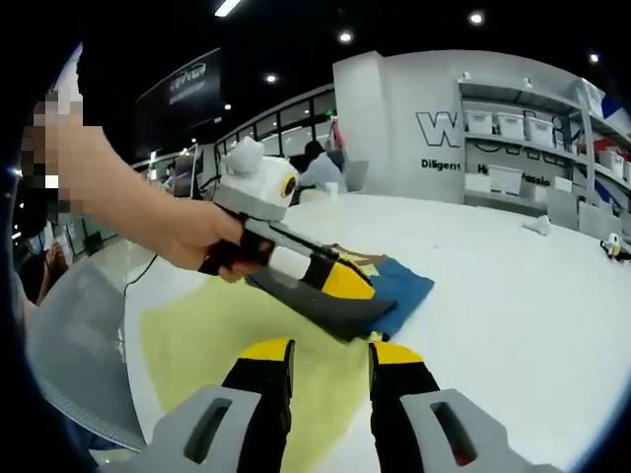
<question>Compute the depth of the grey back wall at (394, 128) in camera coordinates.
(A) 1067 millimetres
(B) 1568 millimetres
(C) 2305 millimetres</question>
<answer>(C) 2305 millimetres</answer>
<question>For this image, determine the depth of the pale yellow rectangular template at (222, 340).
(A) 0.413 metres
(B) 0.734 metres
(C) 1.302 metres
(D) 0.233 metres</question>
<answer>(D) 0.233 metres</answer>
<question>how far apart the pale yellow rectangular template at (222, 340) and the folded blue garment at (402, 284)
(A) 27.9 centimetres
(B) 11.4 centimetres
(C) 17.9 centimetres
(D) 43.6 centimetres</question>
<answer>(A) 27.9 centimetres</answer>
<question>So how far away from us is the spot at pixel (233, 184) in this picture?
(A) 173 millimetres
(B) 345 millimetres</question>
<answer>(A) 173 millimetres</answer>
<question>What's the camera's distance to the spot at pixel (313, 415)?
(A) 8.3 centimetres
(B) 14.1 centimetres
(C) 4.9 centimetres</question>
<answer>(B) 14.1 centimetres</answer>
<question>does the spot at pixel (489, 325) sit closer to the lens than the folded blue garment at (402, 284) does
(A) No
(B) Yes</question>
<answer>(B) Yes</answer>
